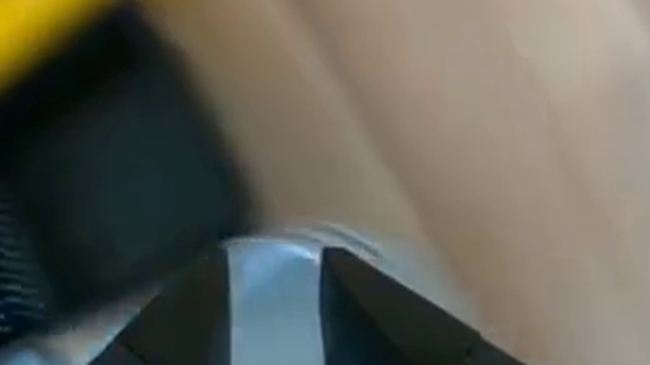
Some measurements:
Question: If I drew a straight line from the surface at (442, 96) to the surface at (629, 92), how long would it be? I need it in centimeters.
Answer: around 7cm

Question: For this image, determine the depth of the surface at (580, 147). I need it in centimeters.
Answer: around 31cm

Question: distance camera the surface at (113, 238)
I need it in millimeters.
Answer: around 325mm

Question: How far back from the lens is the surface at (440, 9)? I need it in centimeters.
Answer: around 32cm

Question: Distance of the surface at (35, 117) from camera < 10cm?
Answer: no

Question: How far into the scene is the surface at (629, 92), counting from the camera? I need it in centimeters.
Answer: around 30cm

